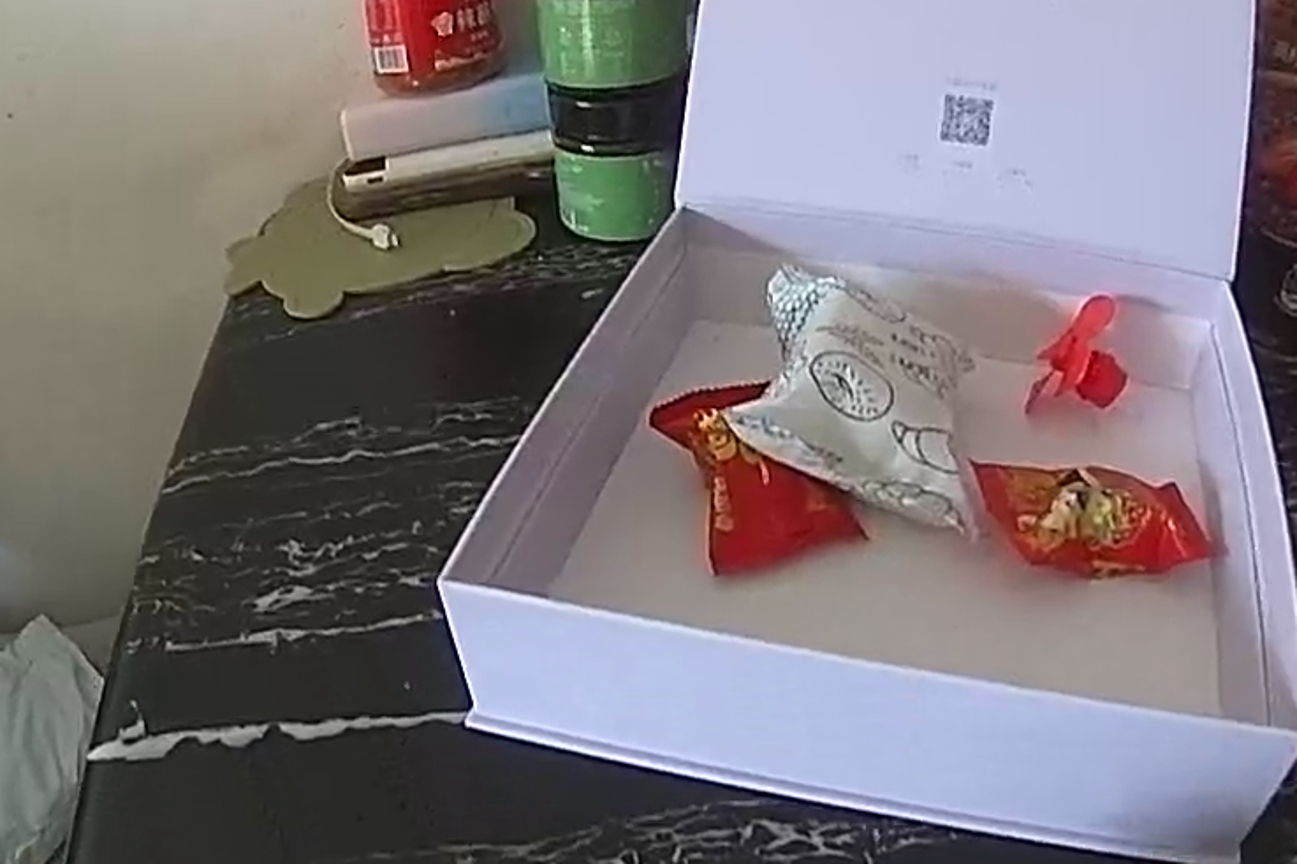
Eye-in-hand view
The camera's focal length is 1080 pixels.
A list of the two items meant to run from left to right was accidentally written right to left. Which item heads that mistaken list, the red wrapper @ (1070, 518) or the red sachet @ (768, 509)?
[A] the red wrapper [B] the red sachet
A
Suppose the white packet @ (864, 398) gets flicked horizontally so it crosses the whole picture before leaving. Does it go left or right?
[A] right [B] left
B
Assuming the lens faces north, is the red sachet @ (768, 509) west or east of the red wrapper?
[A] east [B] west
B
